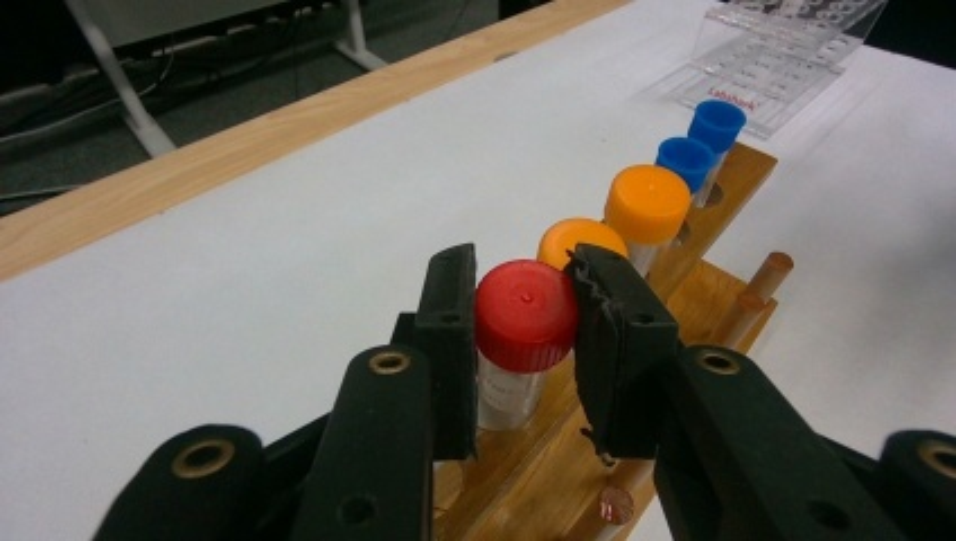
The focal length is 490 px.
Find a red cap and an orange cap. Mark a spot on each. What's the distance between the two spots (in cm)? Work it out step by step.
Red cap: pixel (526, 307), depth ≈ 8.6 cm
Orange cap: pixel (648, 197), depth ≈ 12.6 cm
Gap in the image plane ≈ 4.4 cm
Depth gap = 12.6 - 8.6 = 4.0 cm
Distance = √(gap in the image plane² + depth gap²) = √(4.4² + 4.0²) = 5.9 cm
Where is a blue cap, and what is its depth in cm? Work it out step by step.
Position in the image: (718, 120)
Edge pixels: (694, 111), (737, 136)
Size in the image = √((737 - 694)² + (136 - 111)²) = 50 px
Actual size ≈ 1.6 cm
Distance = focal length · actual size / size in the image = 490 · 1.6 / 50 = 15.7 cm
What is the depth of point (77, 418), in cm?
21.5
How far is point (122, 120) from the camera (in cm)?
148.8
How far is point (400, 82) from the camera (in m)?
0.464
